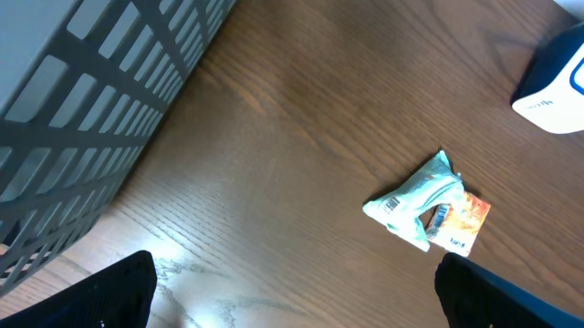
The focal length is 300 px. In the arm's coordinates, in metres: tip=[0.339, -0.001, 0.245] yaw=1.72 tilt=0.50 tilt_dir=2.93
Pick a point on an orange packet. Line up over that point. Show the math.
Orange packet: pixel (454, 224)
Spot straight below the gripper: (252, 194)
Gap right in the picture ≈ 0.241 m
Gap up in the picture ≈ -0.035 m
Picture right, in the arm's axes = (cos(yaw), sin(yaw)) = (cos(1.72), sin(1.72)) = (-0.149, 0.989)
Picture up, in the arm's axes = (-sin(yaw), cos(yaw)) = (-0.989, -0.149)
Move = gap right × picture right + gap up × picture up = 0.241 × (-0.149, 0.989) + (-0.035) × (-0.989, -0.149) = (-0.001, 0.244) m
Goal = tip + move = (0.339, -0.001) + (-0.001, 0.244) = (0.338, 0.243) m
Distance to move = √((-0.001)² + 0.244²) = 0.244 m
Lined up to begin with (within 0.02 m)? 0.244 ≥ 0.02, so no
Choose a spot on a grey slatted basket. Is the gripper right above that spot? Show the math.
Grey slatted basket: pixel (82, 112)
Spot straight below the gripper: (252, 194)
Gap right in the picture ≈ -0.092 m
Gap up in the picture ≈ 0.058 m
Picture right, in the arm's axes = (cos(yaw), sin(yaw)) = (cos(1.72), sin(1.72)) = (-0.149, 0.989)
Picture up, in the arm's axes = (-sin(yaw), cos(yaw)) = (-0.989, -0.149)
Move = gap right × picture right + gap up × picture up = -0.092 × (-0.149, 0.989) + 0.058 × (-0.989, -0.149) = (-0.044, -0.100) m
Goal = tip + move = (0.339, -0.001) + (-0.044, -0.100) = (0.295, -0.101) m
Distance to move = √((-0.044)² + (-0.100)²) = 0.109 m
Lined up (within 0.02 m)? 0.109 ≥ 0.02, so no
